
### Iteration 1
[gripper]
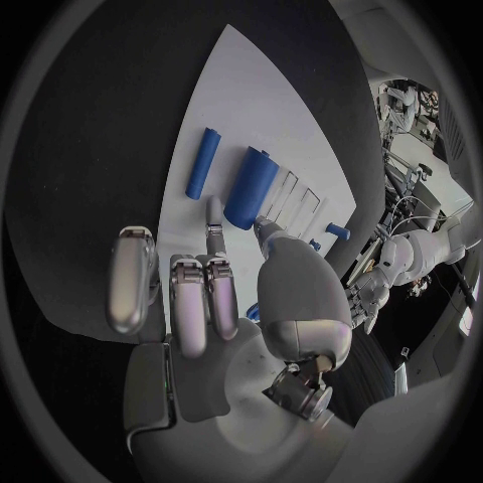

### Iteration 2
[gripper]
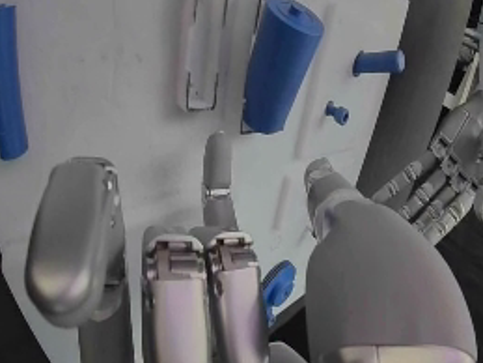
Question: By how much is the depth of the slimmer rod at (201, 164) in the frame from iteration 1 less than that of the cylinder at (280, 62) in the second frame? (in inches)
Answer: 0.9 inches

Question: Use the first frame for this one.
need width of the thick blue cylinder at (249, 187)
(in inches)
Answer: 1.1 inches

